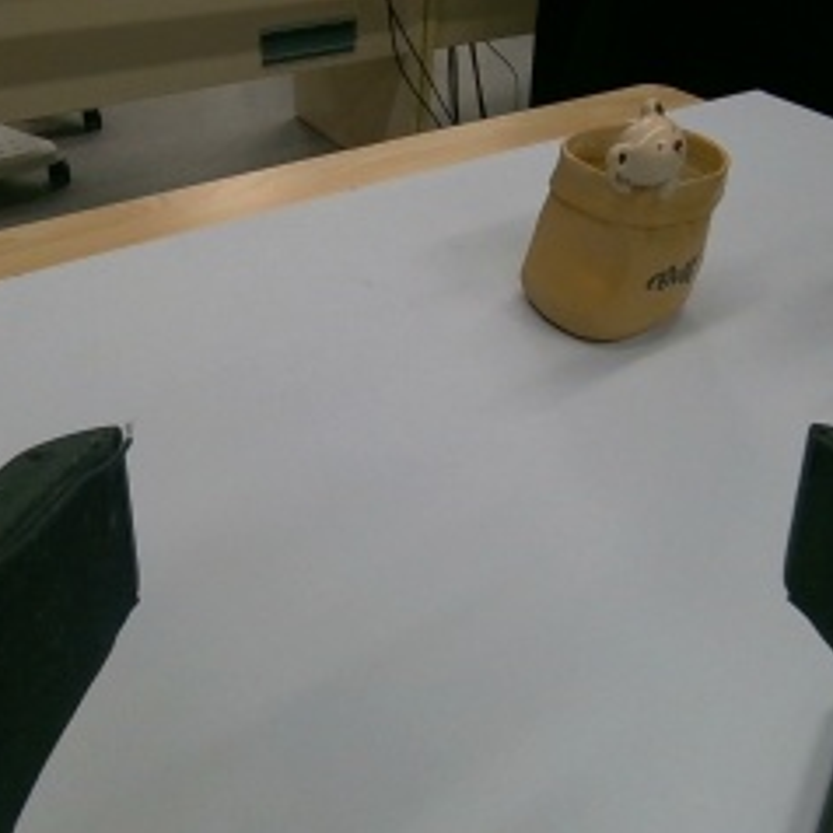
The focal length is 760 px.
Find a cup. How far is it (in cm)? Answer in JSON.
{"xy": [614, 253], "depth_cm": 32.8}
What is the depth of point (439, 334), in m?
0.36
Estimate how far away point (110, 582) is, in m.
0.09
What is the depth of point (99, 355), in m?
0.34
